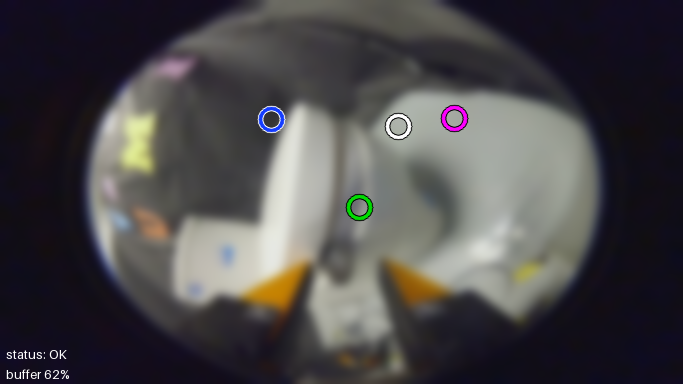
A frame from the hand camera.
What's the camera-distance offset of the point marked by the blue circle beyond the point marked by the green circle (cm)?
58.8cm.
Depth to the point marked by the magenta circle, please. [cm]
50.7cm.
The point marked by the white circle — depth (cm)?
73.6cm.
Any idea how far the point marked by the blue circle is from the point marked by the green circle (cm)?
85.3cm.
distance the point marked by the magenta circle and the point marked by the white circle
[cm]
28.9cm.
